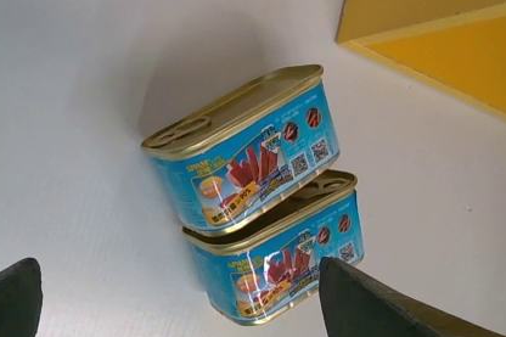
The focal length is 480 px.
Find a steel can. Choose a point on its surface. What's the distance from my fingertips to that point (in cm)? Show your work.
Where the fingertips would meet: pixel (179, 273), depth ≈ 14.9 cm
Steel can: pixel (232, 158), depth ≈ 22.4 cm
Ahead = object depth - fingertip depth = 22.4 - 14.9 = 7.5 cm
Right of the fingertips ≈ 2.4 cm
Down from the fingertips ≈ -4.4 cm
Straight-line distance = √(ahead² + right² + down²) = √(7.5² + 2.4² + (-4.4)²) = 9.0 cm
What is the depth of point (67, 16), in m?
0.23
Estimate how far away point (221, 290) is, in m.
0.25
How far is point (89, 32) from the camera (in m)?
0.24
